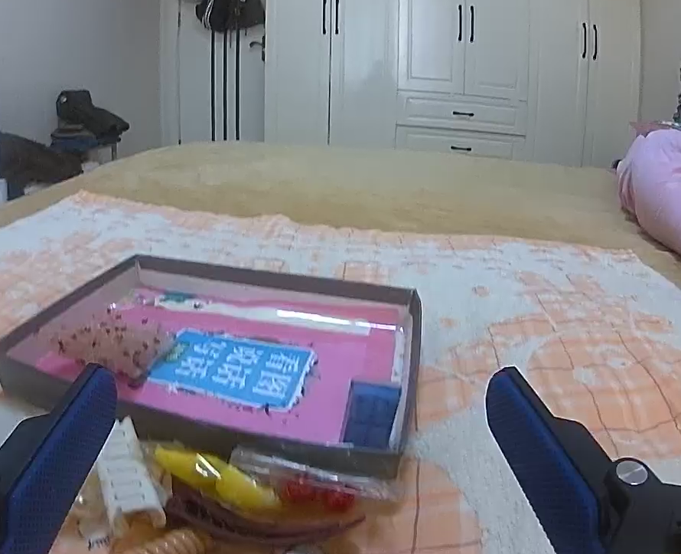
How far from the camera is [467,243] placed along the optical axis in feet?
2.267

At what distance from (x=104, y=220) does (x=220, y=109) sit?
9.253 feet

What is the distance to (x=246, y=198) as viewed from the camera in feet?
2.935

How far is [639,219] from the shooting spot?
0.835 meters

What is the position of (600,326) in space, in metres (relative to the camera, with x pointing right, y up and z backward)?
(0.274, -0.056, -0.440)

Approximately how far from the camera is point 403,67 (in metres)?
2.523

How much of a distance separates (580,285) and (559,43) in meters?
2.462

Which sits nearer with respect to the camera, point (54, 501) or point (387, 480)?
point (54, 501)

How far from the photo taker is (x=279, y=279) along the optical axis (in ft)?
1.523

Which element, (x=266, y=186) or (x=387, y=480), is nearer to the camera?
(x=387, y=480)

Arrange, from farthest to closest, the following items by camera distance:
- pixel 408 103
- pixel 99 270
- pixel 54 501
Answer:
1. pixel 408 103
2. pixel 99 270
3. pixel 54 501

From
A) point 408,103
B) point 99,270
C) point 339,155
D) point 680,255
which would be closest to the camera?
point 99,270

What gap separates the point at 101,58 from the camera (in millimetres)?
2408

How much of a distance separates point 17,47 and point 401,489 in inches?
97.70

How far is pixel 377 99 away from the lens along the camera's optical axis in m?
2.610

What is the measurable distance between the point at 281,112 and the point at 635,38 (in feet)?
7.590

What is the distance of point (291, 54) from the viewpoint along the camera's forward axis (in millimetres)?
2565

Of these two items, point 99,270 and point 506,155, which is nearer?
point 99,270

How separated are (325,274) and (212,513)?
0.363 meters

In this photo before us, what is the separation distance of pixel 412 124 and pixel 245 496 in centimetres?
266.6

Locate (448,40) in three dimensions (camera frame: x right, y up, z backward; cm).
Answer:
(65.1, 134.5, -242.9)

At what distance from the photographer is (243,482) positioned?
214mm

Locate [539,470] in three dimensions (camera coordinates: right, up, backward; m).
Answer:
(0.041, -0.039, -0.084)
